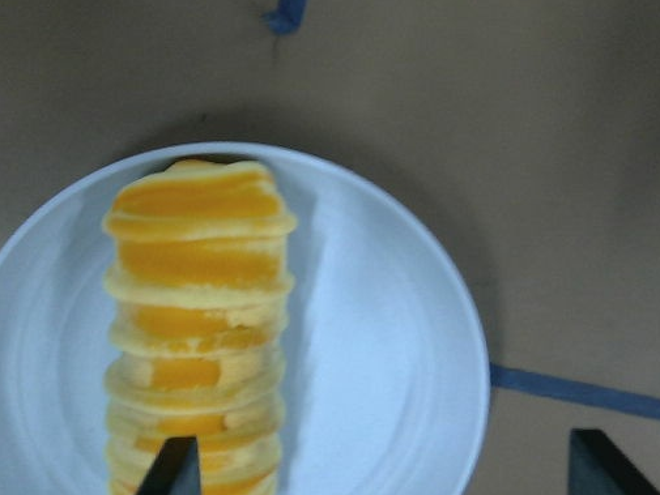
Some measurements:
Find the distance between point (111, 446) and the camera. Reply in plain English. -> Measured from the camera, point (111, 446) is 0.215m away.
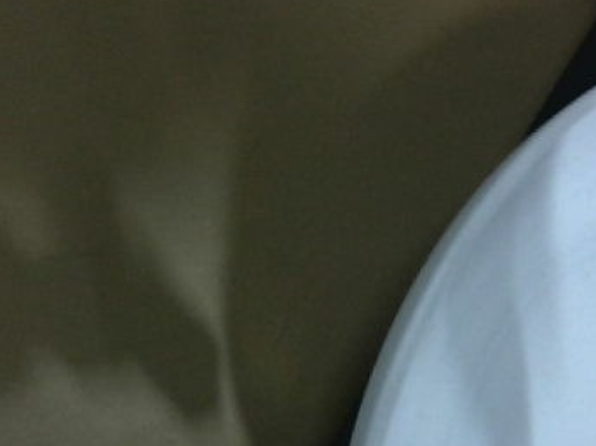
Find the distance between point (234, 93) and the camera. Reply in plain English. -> Measured from the camera, point (234, 93) is 0.169m away.
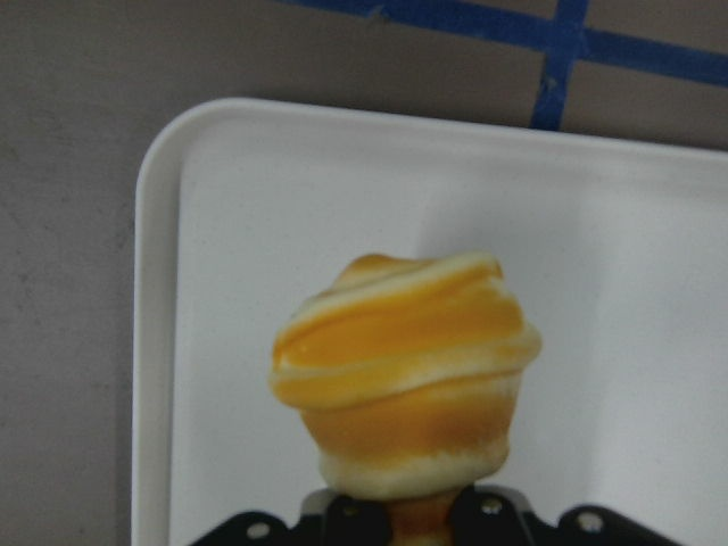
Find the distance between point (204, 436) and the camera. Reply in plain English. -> Measured from the camera, point (204, 436) is 0.199m away.
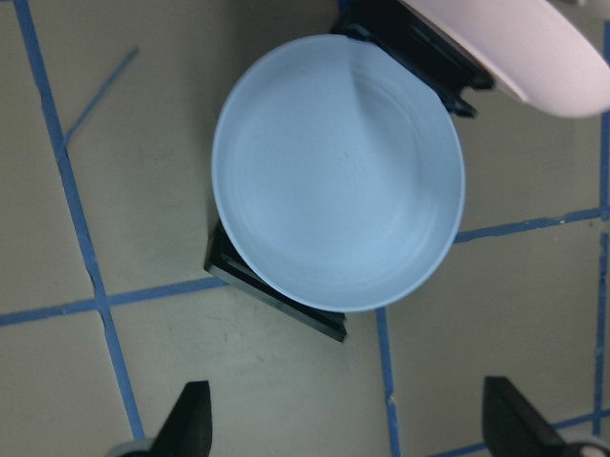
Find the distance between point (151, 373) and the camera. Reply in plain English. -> Measured from the camera, point (151, 373) is 0.365m away.
